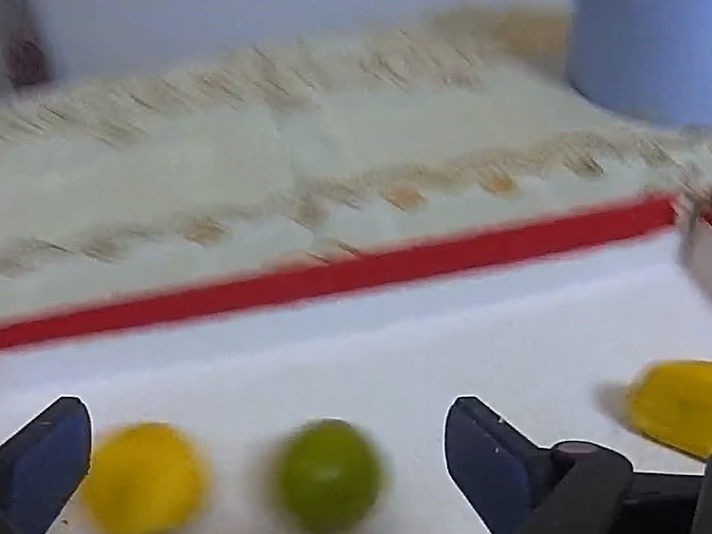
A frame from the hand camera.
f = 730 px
I'd like to know the width of the green round fruit. Tell me briefly. -> About 3.3 centimetres, judging by the image.
Checking: how far is the green round fruit at (326, 468) from the blue kettle at (687, 5)? Tell me briefly. -> About 35.7 centimetres.
Tell me the distance from the camera to the blue kettle. Tell me briefly. -> Roughly 37.3 centimetres.
